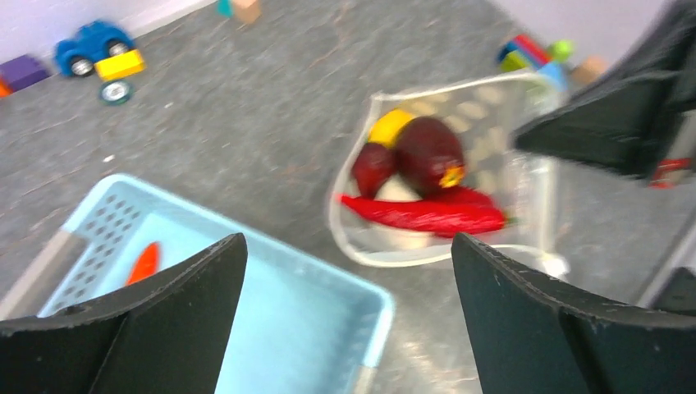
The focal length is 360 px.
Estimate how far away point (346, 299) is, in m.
0.381
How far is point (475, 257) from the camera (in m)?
0.122
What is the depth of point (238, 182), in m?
0.431
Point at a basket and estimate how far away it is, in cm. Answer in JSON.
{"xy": [315, 315], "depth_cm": 38.2}
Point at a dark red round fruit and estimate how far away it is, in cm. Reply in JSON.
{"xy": [428, 152], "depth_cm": 33.2}
